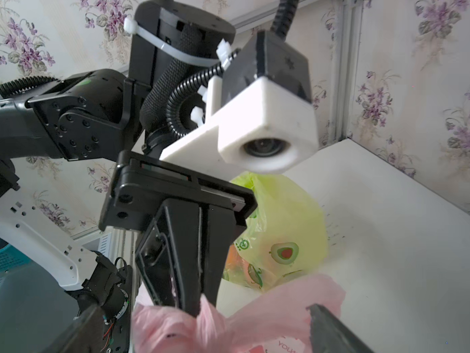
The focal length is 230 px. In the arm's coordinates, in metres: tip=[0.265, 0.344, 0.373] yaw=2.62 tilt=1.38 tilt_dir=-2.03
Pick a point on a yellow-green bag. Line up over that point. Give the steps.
Yellow-green bag: pixel (281, 245)
Going straight down, the gripper lands at: (205, 322)
Gap right in the image ≈ 0.069 m
Gap up in the image ≈ 0.206 m
Image right, in the arm's axes = (cos(yaw), sin(yaw)) = (cos(2.62), sin(2.62)) = (-0.867, 0.498)
Image up, in the arm's axes = (-sin(yaw), cos(yaw)) = (-0.498, -0.867)
Move = gap right × image right + gap up × image up = 0.069 × (-0.867, 0.498) + 0.206 × (-0.498, -0.867) = (-0.162, -0.144) m
Target = tip + move = (0.265, 0.344) + (-0.162, -0.144) = (0.103, 0.200) m
Length of the move = √((-0.162)² + (-0.144)²) = 0.217 m
Lined up before the move (within 0.02 m)? 0.217 ≥ 0.02, so no
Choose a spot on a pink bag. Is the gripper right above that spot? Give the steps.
Pink bag: pixel (171, 335)
Going straight down, the gripper lands at: (205, 322)
Gap right in the image ≈ -0.014 m
Gap up in the image ≈ -0.004 m
Image right, in the arm's axes = (cos(yaw), sin(yaw)) = (cos(2.62), sin(2.62)) = (-0.867, 0.498)
Image up, in the arm's axes = (-sin(yaw), cos(yaw)) = (-0.498, -0.867)
Move = gap right × image right + gap up × image up = -0.014 × (-0.867, 0.498) + (-0.004) × (-0.498, -0.867) = (0.014, -0.004) m
Target = tip + move = (0.265, 0.344) + (0.014, -0.004) = (0.279, 0.340) m
Length of the move = √(0.014² + (-0.004)²) = 0.015 m
Lined up (within 0.02 m)? 0.015 < 0.02, so yes
